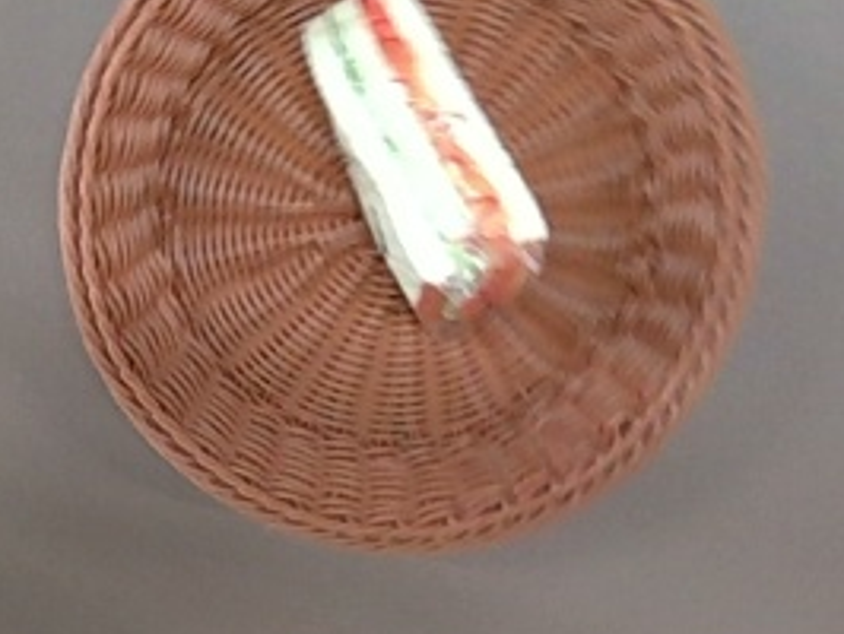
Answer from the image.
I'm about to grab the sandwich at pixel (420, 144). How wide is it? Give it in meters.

0.056 m.

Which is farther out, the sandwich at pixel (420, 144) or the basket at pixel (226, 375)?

The basket.

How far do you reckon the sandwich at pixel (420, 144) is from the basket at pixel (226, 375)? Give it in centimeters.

15.8 cm.

